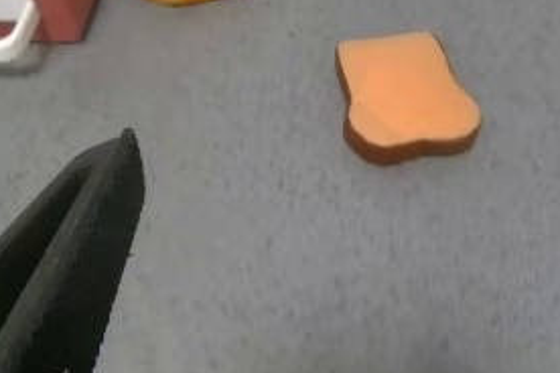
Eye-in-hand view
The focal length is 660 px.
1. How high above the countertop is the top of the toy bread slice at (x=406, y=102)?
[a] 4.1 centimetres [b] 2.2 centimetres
b
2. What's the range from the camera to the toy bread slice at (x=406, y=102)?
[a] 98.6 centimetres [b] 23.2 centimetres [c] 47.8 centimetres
c
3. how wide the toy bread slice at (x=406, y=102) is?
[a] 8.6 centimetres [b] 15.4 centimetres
a
